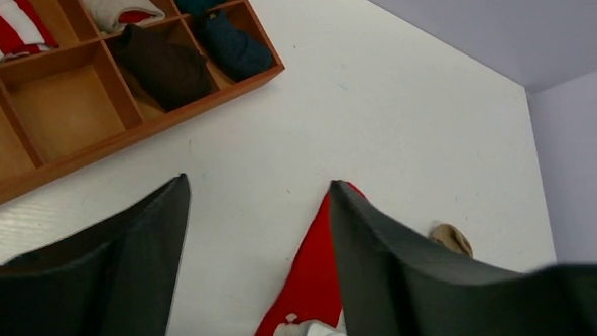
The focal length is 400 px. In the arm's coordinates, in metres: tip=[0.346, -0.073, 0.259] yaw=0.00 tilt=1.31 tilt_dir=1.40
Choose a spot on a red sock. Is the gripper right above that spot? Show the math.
Red sock: at (310, 296)
Spot straight below the gripper: (114, 245)
Offset right in the picture ~ 0.206 m
Offset up in the picture ~ -0.038 m
Picture right, in the arm's axes = (cos(yaw), sin(yaw)) = (cos(0.00), sin(0.00)) = (1.000, 0.000)
Picture up, in the arm's axes = (-sin(yaw), cos(yaw)) = (0.000, 1.000)
Move = offset right * picture right + offset up * picture up = 0.206 * (1.000, 0.000) + (-0.038) * (0.000, 1.000) = (0.206, -0.038) m
New position = tip + move = (0.346, -0.073) + (0.206, -0.038) = (0.552, -0.111) m
Length of the move = sqrt(0.206**2 + (-0.038)**2) = 0.209 m
Lined up (within 0.02 m)? 0.209 >= 0.02, so no
